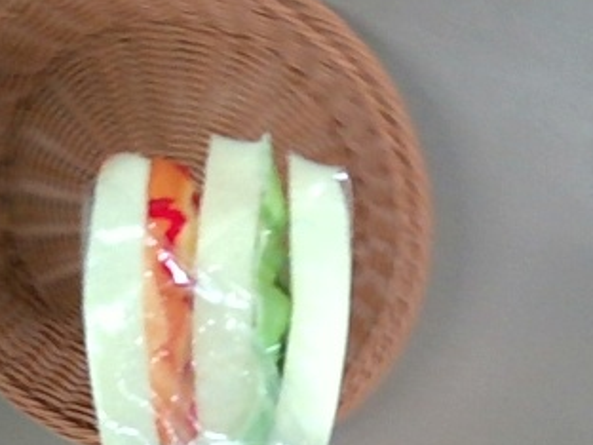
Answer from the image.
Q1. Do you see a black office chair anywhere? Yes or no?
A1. No

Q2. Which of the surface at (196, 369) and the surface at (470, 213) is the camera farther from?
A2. surface at (470, 213)

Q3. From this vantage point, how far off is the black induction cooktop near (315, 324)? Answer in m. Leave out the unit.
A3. Not in frame

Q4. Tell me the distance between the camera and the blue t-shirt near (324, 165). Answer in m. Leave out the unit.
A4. Not in this picture

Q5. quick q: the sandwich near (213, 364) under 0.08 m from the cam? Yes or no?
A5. No

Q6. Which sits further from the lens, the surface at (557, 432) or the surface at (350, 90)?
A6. surface at (557, 432)

